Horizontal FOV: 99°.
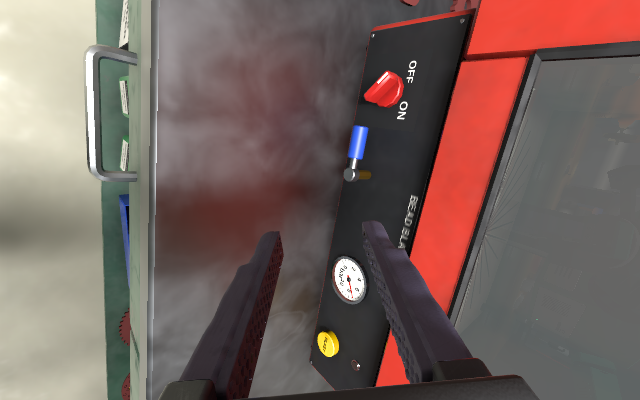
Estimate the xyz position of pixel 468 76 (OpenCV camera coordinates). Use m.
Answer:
(0.115, -0.096, 0.213)

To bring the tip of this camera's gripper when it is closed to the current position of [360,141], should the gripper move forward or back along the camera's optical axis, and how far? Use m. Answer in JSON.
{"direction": "forward", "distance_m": 0.109}

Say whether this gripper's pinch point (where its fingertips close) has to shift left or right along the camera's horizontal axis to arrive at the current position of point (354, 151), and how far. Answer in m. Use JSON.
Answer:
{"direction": "right", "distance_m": 0.034}

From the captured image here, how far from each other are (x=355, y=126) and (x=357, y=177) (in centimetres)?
5.2

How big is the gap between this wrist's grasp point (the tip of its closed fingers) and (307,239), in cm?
18.4

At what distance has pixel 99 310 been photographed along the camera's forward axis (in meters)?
1.007

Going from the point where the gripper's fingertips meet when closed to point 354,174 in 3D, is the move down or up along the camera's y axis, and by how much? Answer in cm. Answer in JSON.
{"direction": "up", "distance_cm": 5.0}

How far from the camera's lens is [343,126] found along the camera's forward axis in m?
0.333

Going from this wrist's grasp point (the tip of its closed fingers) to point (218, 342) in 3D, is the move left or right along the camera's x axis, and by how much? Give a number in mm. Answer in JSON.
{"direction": "left", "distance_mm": 32}

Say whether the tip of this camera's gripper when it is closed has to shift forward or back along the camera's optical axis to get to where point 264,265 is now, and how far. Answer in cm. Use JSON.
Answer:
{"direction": "back", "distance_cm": 4.0}

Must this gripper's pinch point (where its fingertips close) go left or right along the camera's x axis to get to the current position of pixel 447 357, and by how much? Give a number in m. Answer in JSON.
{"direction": "right", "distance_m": 0.031}

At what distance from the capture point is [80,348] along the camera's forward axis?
1002 mm

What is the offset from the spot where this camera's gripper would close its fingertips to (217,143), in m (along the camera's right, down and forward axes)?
(-0.090, -0.072, 0.071)

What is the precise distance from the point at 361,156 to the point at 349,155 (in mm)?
12

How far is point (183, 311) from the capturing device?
262 mm

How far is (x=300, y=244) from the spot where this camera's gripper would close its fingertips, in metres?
0.180

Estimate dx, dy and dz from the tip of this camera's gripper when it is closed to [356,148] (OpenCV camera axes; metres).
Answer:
(0.035, -0.075, 0.111)

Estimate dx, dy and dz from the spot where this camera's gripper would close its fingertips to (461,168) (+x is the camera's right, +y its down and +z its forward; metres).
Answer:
(0.112, -0.049, 0.053)

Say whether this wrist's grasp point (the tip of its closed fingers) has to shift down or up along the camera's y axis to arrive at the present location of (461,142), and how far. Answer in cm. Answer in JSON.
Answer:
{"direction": "up", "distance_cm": 6.9}
